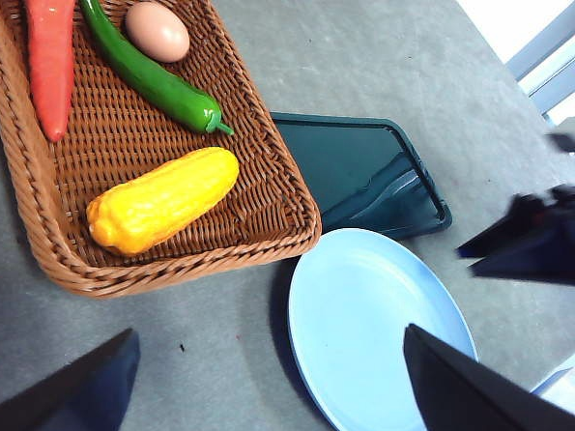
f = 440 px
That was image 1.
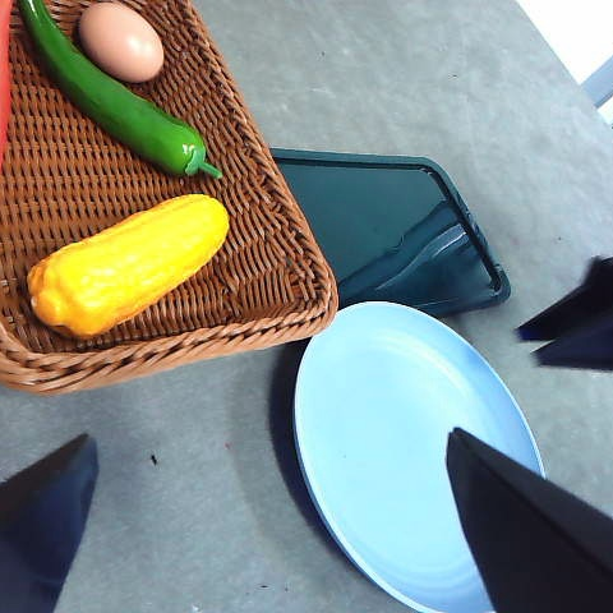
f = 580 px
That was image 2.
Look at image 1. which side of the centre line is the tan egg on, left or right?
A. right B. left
B. left
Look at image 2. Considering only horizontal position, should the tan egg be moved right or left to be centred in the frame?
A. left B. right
B. right
